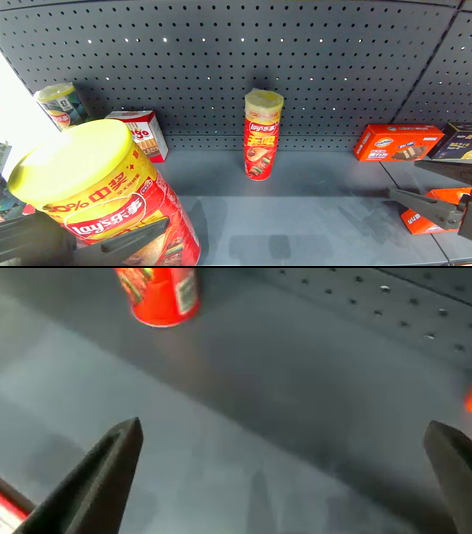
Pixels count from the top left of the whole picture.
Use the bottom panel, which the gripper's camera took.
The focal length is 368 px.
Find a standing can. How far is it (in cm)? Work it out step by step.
Location: (154, 280)
Edge pixels: (120, 283), (198, 283)
Size in the image = 198 - 120 = 78 px
Actual size ≈ 6.7 cm
Depth = focal length * actual size / size in the image = 368 * 6.7 / 78 = 31.6 cm
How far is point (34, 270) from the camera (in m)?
0.390
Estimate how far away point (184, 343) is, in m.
0.349
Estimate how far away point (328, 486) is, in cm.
28.9
